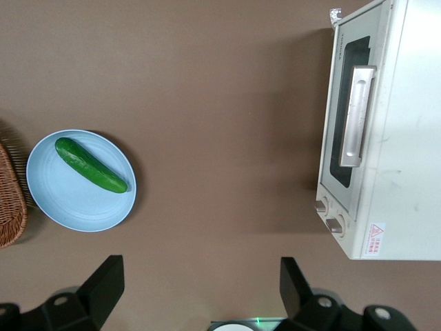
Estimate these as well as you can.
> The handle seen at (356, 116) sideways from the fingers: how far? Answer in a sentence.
Relative to the jaws, the side-to-side position of the handle seen at (356, 116) is 183mm to the right.
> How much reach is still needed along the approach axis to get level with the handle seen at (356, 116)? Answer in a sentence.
To be level with the handle seen at (356, 116), the gripper must still advance 206mm.
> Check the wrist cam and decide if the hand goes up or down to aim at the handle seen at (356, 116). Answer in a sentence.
As shown by the wrist cam, the gripper reaches the handle seen at (356, 116) in aim by moving up.
